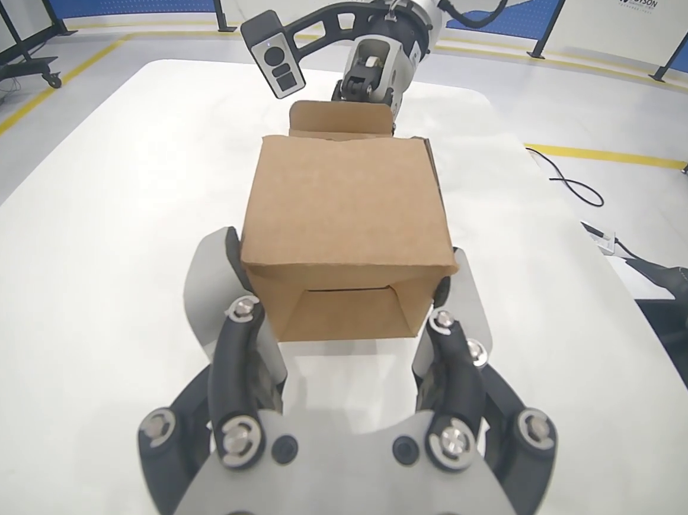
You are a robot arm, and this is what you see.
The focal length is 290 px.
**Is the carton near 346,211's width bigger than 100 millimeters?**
no

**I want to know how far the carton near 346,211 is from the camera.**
4.3 inches

